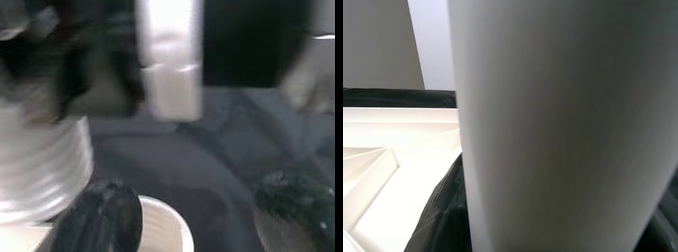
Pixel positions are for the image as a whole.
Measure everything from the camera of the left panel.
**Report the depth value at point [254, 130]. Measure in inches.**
roughly 12.0 inches

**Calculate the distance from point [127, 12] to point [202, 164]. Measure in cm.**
roughly 21.0 centimetres

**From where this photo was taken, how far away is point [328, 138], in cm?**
roughly 29.9 centimetres

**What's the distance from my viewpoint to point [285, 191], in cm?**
roughly 8.4 centimetres

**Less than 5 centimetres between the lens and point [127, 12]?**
no

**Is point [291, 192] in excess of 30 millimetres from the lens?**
yes

